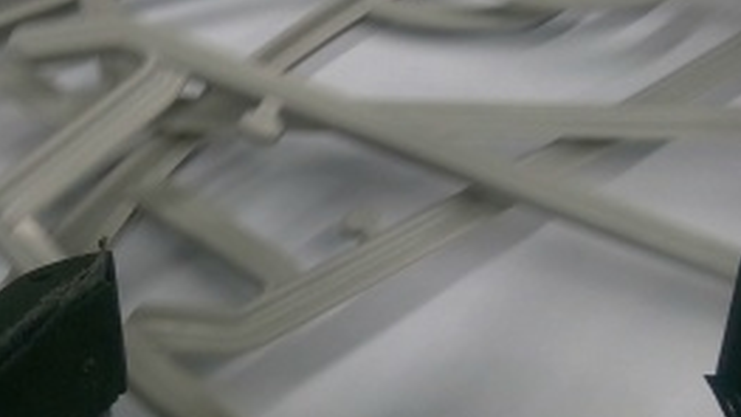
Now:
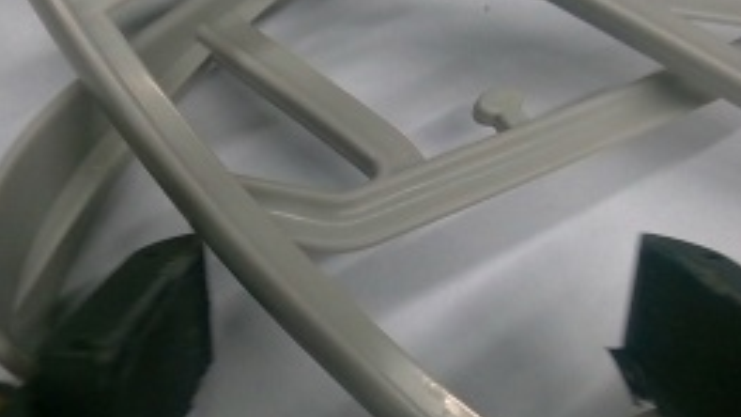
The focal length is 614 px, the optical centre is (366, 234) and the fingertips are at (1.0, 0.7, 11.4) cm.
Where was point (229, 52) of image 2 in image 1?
[148, 205]
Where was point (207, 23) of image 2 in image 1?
[131, 184]
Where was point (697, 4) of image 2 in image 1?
[497, 129]
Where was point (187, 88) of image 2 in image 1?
[120, 235]
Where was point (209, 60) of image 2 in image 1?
[135, 211]
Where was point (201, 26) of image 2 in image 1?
[126, 187]
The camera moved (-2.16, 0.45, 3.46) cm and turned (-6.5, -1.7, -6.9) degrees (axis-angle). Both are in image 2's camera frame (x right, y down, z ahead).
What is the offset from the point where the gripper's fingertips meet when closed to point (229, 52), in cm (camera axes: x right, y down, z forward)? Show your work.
Match in image 1: (148, 205)
Lens distortion: small
With the camera's turn undone = (148, 205) rotated by (6.5, 1.7, 6.9) degrees = (175, 110)
Shift in y = 110 − 52 = 58 px
Pixels from centre = 110 − 234 = -124 px
Depth = (focal length × move down − pixels from centre × move ahead) ÷ shift = (614 × 0.45 − (-124) × 3.46) ÷ 58 = (276.3 − (-429.04)) ÷ 58 = 705.34 ÷ 58 = 12.2 cm
Right of the camera = (x − centre x) × depth ÷ focal length = (229 − 366) × 12.2 ÷ 614 = -2.7 cm
Down from the camera = (y − centre y) × depth ÷ focal length = (52 − 234) × 12.2 ÷ 614 = -3.6 cm
Offset = (right, down, depth) − fingertips = (-2.7, -3.6, 12.2) − (1.0, 0.7, 11.4) = (-3.7, -4.3, 0.8) cm
If I closed now, would that point be between the fingertips? no
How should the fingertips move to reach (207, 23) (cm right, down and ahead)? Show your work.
Match in image 1: (131, 184)
Lens distortion: small
With the camera's turn undone = (131, 184) rotated by (6.5, 1.7, 6.9) degrees = (159, 87)
Shift in y = 87 − 23 = 64 px
Pixels from centre = 87 − 234 = -147 px
Depth = (focal length × move down − pixels from centre × move ahead) ÷ shift = (614 × 0.45 − (-147) × 3.46) ÷ 64 = (276.3 − (-508.62)) ÷ 64 = 784.92 ÷ 64 = 12.3 cm
Right of the camera = (x − centre x) × depth ÷ focal length = (207 − 366) × 12.3 ÷ 614 = -3.2 cm
Down from the camera = (y − centre y) × depth ÷ focal length = (23 − 234) × 12.3 ÷ 614 = -4.2 cm
Offset = (right, down, depth) − fingertips = (-3.2, -4.2, 12.3) − (1.0, 0.7, 11.4) = (-4.2, -4.9, 0.9) cm
If I closed now, would that point be between the fingertips? no
